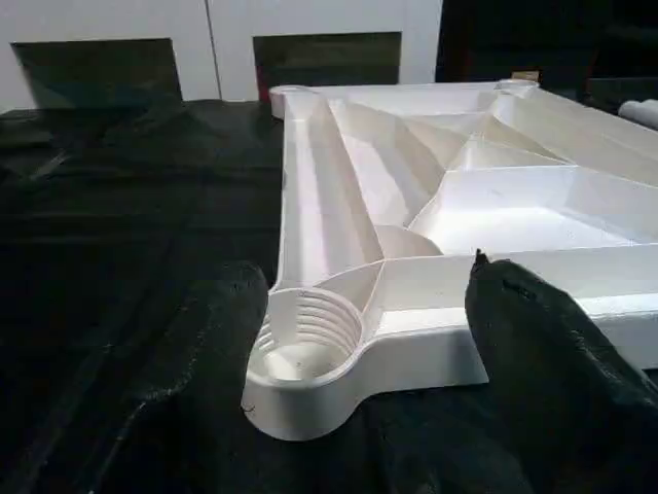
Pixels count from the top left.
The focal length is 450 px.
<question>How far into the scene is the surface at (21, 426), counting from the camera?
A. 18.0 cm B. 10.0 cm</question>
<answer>A.</answer>
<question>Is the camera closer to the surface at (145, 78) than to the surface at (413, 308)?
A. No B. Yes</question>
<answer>A.</answer>
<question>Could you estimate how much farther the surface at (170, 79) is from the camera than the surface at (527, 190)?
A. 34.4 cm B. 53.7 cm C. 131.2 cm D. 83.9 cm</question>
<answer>A.</answer>
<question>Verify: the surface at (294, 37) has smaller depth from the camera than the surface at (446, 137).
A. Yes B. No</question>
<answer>B.</answer>
